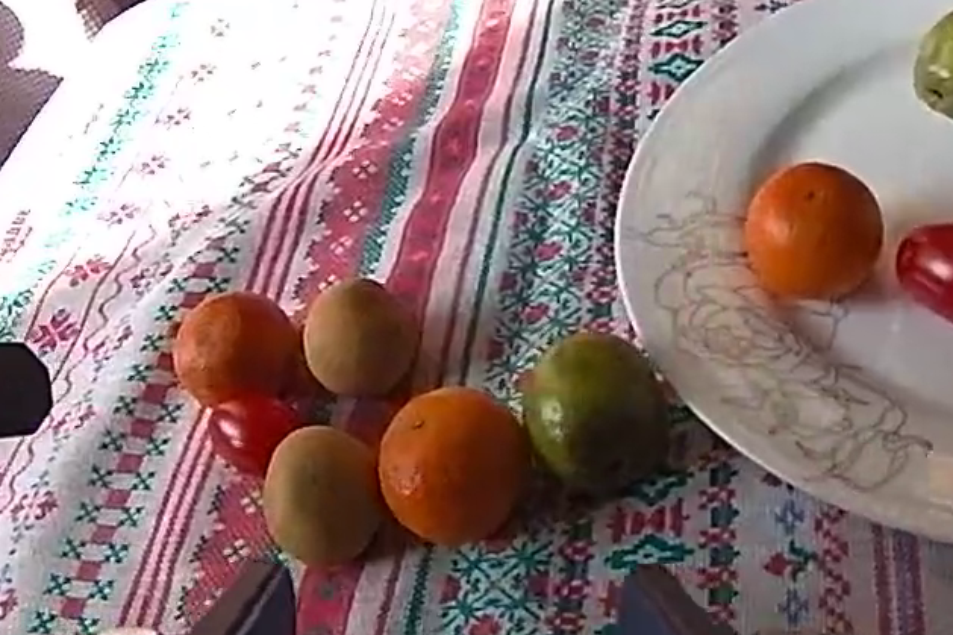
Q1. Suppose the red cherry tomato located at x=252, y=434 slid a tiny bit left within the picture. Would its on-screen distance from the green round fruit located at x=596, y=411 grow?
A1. yes

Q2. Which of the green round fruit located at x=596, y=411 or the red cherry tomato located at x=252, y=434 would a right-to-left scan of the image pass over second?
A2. the red cherry tomato

